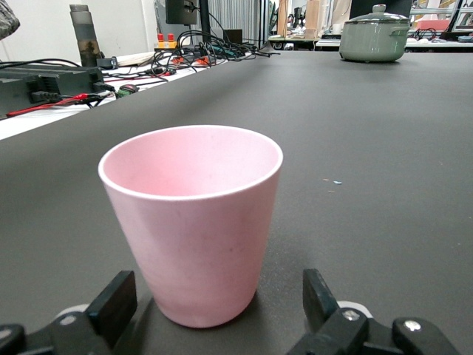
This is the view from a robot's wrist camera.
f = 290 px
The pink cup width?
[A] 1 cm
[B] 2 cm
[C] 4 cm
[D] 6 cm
D
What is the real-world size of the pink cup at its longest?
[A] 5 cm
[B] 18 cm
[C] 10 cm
C
